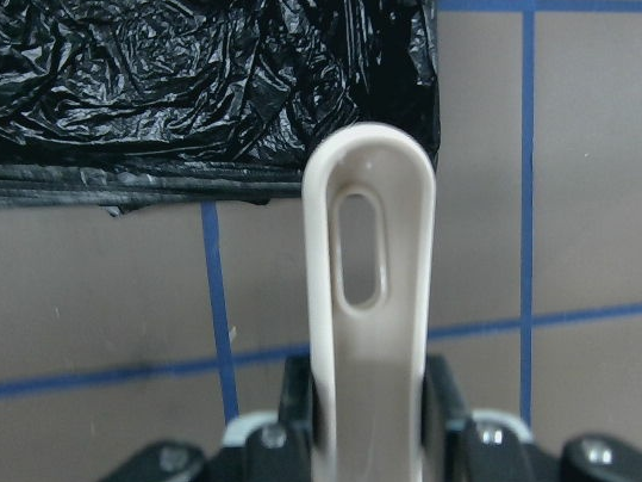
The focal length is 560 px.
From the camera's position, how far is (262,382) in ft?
1.337

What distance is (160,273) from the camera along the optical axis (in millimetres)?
382

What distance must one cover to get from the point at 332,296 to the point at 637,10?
410 millimetres

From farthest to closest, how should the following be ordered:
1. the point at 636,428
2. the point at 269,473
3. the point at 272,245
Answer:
1. the point at 636,428
2. the point at 272,245
3. the point at 269,473

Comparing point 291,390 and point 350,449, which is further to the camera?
point 350,449

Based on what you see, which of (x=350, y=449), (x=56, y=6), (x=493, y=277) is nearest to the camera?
(x=350, y=449)

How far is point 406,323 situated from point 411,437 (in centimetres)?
3.2

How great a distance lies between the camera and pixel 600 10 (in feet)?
1.362

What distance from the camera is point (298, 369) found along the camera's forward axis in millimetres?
145

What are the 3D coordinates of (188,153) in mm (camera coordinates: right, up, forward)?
(-85, 56, 358)

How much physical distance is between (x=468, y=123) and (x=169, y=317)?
0.839 ft

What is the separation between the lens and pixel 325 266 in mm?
133

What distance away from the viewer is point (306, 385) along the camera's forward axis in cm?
13.5

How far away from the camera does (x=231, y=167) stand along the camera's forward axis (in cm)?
33.2

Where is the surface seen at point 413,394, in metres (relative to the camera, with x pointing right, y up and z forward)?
(0.024, -0.040, 0.145)

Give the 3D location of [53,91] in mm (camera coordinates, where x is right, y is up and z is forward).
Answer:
(-162, 90, 339)

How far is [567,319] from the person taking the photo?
449 millimetres

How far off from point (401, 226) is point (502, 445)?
0.189ft

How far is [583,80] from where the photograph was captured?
0.421m

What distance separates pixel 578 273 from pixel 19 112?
1.363ft

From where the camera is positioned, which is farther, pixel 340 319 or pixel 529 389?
pixel 529 389

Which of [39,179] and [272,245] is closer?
[39,179]

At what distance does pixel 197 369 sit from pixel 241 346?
0.035m
